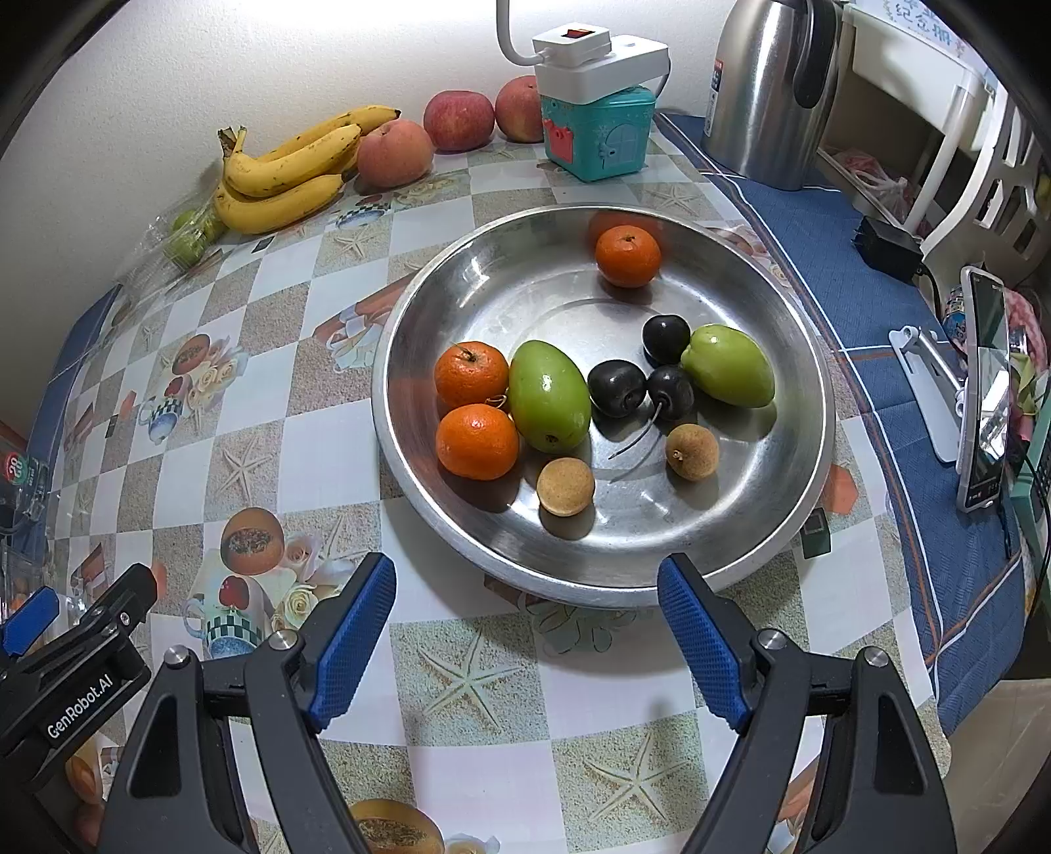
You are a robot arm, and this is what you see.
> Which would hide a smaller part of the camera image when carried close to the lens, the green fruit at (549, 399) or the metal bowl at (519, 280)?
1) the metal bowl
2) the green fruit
2
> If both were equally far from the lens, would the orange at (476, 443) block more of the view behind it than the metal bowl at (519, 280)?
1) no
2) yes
1
